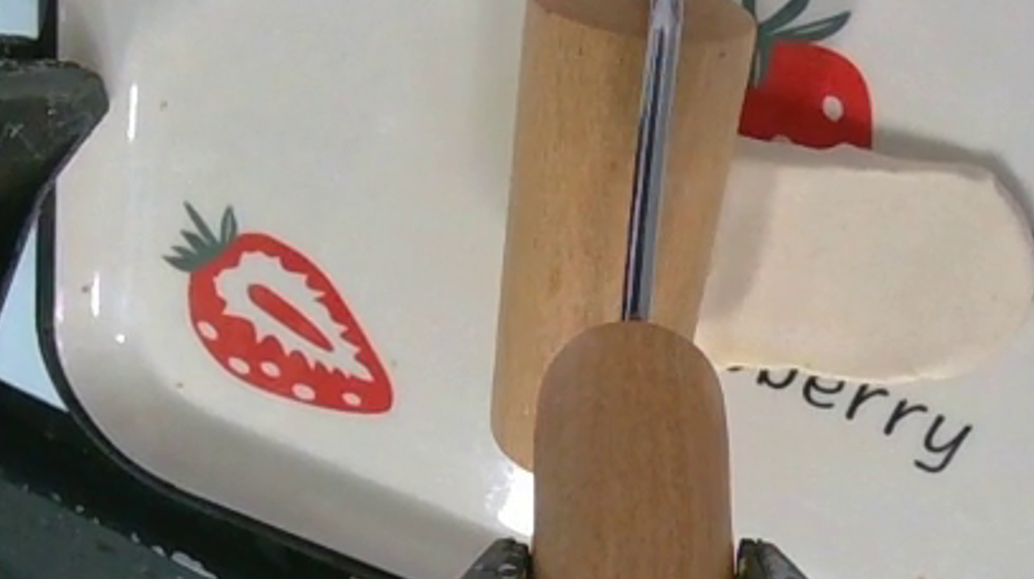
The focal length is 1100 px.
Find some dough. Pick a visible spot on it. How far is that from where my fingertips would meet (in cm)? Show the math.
Where the fingertips would meet: at (640, 564), depth ≈ 14.9 cm
Dough: at (870, 288), depth ≈ 24.3 cm
Forward = object depth − fingertip depth = 24.3 − 14.9 = 9.4 cm
Right of the fingertips ≈ 5.1 cm
Down from the fingertips ≈ -5.1 cm
Distance = √(forward² + right² + down²) = √(9.4² + 5.1² + (-5.1)²) = 11.8 cm
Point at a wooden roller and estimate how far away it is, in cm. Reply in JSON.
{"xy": [585, 16], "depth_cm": 18.5}
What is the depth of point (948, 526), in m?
0.275
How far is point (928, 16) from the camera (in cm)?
21.4
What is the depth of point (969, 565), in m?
0.279
